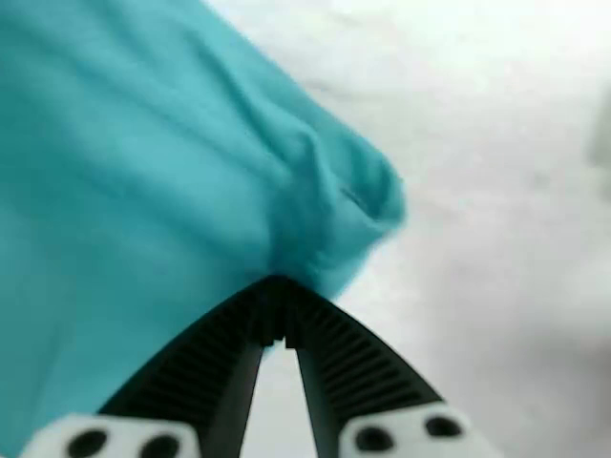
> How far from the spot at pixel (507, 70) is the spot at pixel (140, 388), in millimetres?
107 millimetres.
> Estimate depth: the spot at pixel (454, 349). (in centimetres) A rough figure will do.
16 centimetres.
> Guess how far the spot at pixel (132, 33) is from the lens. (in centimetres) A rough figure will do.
10 centimetres.
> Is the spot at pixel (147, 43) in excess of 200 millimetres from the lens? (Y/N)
N.
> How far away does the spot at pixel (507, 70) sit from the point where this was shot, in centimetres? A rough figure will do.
10 centimetres.
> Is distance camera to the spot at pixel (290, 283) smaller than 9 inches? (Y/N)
Y.
